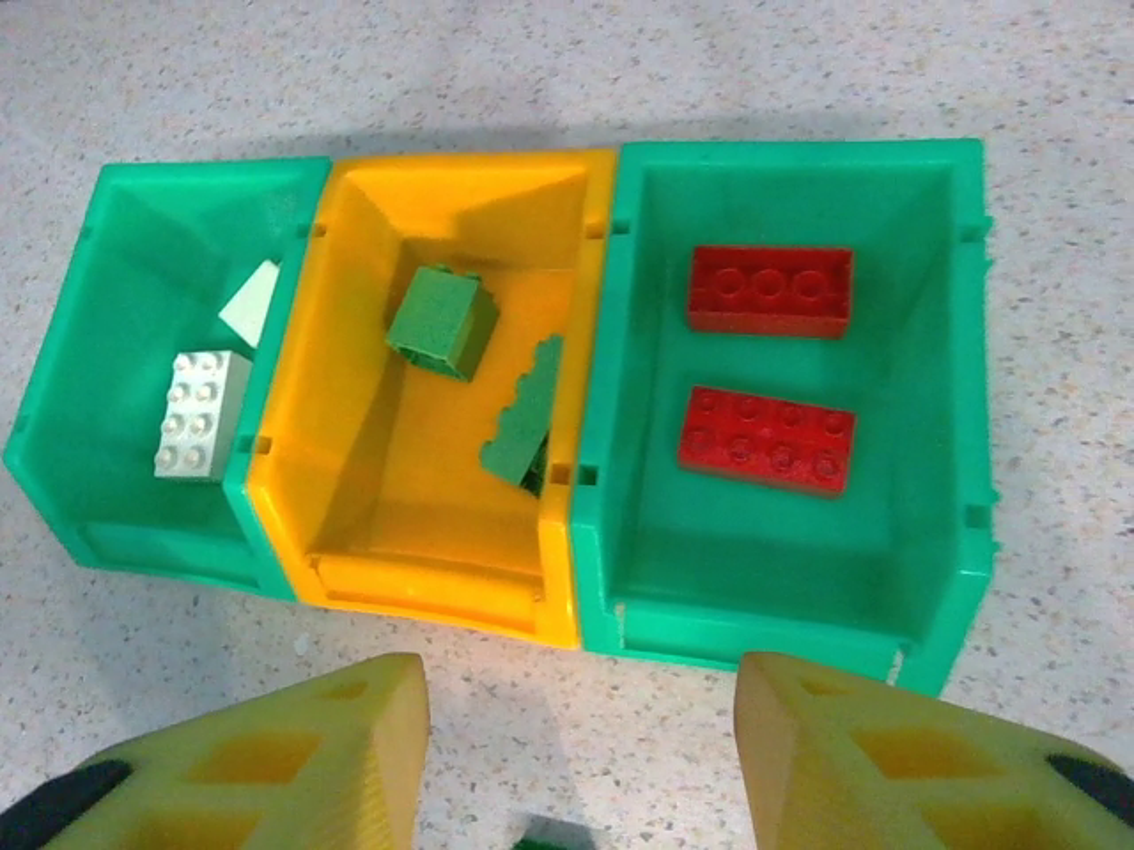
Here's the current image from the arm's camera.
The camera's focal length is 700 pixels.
### Width of the green brick @ (x=443, y=326) please. Answer in a sentence.
It's about 4.2 centimetres across.

### Looking at this photo, what's the depth of the orange bin? Answer in a sentence.
It's roughly 31.8 centimetres from the lens.

### How far is the orange bin @ (x=380, y=509) away from the green container @ (x=699, y=567)? Tell me briefly.
14.5 centimetres or so.

### Looking at this picture, how long is the orange bin? Tell me briefly.
18.1 centimetres.

